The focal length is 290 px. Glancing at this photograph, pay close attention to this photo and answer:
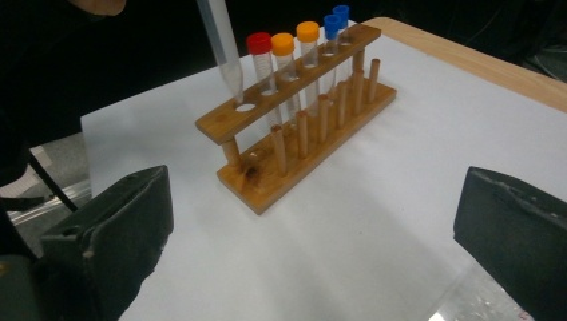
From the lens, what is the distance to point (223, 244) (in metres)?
0.263

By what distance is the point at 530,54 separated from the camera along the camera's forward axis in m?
1.368

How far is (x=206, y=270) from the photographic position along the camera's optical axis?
0.247m

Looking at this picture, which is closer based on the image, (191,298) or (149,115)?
(191,298)

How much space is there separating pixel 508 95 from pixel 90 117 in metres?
0.577

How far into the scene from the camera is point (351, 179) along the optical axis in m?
0.297

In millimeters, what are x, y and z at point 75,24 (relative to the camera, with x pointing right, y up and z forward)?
(-174, 114, 242)

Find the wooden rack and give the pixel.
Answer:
(294, 134)

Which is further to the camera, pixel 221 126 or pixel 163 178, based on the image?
pixel 221 126

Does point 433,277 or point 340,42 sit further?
point 340,42

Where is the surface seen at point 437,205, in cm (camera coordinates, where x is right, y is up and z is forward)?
(14.2, -4.2, 26.6)

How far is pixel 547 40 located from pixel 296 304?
1871 millimetres

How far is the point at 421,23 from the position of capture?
140.0 cm

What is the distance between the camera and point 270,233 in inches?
10.45

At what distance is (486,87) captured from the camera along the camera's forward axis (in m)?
0.376

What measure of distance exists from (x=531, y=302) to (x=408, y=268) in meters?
0.180

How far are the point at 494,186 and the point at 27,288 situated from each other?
9.7cm

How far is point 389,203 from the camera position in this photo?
272mm
